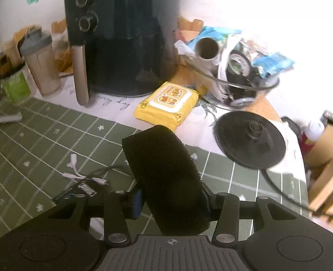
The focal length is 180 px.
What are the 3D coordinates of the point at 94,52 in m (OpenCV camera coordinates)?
(-0.151, -0.174, 0.337)

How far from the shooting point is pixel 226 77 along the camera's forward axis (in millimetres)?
312

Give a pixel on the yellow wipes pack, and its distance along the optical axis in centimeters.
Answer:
[167, 103], 35.0 centimeters

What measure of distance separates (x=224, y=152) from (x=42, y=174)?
331 millimetres

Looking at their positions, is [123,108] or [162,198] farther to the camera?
[123,108]

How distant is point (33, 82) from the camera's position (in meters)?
0.447

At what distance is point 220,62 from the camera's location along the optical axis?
0.944 ft

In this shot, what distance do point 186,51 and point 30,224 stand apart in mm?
313

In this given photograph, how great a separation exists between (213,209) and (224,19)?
607mm

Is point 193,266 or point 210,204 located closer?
point 193,266

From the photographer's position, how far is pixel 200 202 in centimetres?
11.8

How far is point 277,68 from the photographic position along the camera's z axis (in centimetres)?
28.8

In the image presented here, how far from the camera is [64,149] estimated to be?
1.031 ft

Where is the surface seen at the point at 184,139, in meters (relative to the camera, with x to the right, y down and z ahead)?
(0.034, 0.008, 0.337)

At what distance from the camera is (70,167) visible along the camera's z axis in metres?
0.288

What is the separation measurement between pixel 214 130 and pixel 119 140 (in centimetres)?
18.3

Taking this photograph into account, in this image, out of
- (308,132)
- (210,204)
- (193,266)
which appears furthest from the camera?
(308,132)

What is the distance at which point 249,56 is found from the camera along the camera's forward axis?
0.353 meters
